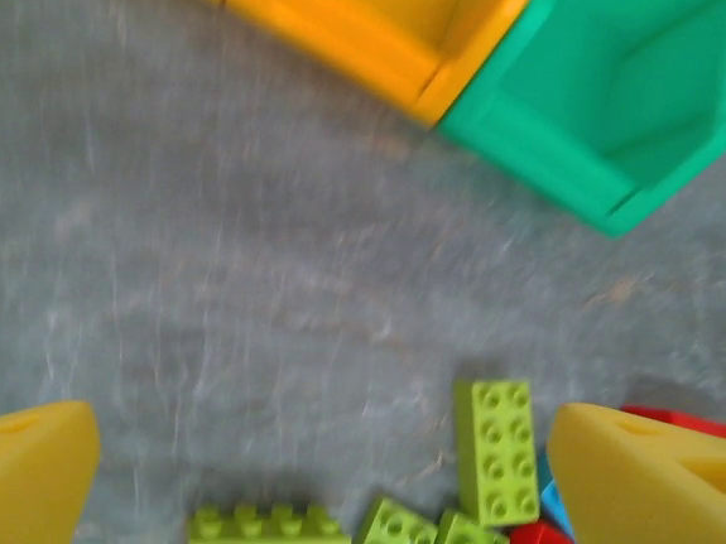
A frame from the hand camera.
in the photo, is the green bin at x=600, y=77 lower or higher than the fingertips Higher
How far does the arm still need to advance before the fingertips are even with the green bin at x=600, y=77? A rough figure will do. About 27 centimetres
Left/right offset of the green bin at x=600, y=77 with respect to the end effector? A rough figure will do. Right: 18 centimetres
